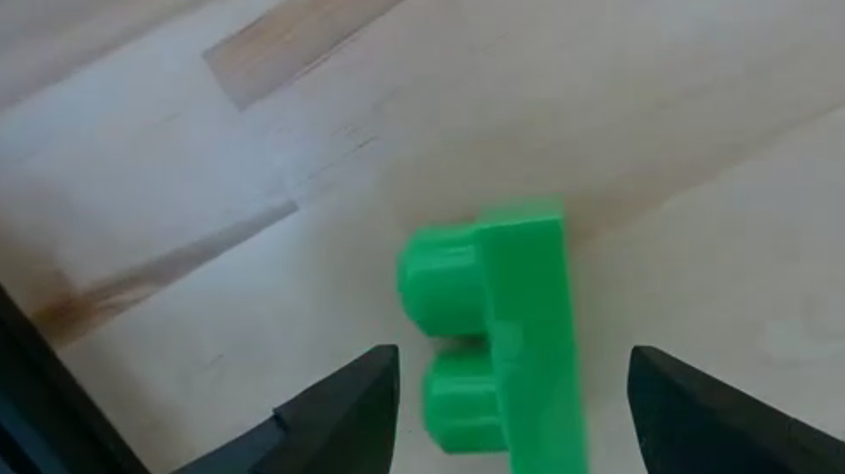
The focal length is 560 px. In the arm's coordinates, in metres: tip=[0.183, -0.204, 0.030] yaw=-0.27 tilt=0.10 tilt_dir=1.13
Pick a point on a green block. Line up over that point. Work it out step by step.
Green block: pixel (503, 345)
Spot straight below the gripper: (516, 345)
Gap right in the picture ≈ -0.003 m
Gap up in the picture ≈ 0.000 m
Picture right, in the arm's axes = (cos(yaw), sin(yaw)) = (cos(-0.27), sin(-0.27)) = (0.964, -0.267)
Picture up, in the arm's axes = (-sin(yaw), cos(yaw)) = (0.267, 0.964)
Move = gap right × picture right + gap up × picture up = -0.003 × (0.964, -0.267) + 0.000 × (0.267, 0.964) = (-0.003, 0.001) m
Target = tip + move = (0.183, -0.204) + (-0.003, 0.001) = (0.180, -0.203) m
Length of the move = √((-0.003)² + 0.001²) = 0.003 m
Already lined up (within 0.02 m)? 0.003 < 0.02, so yes
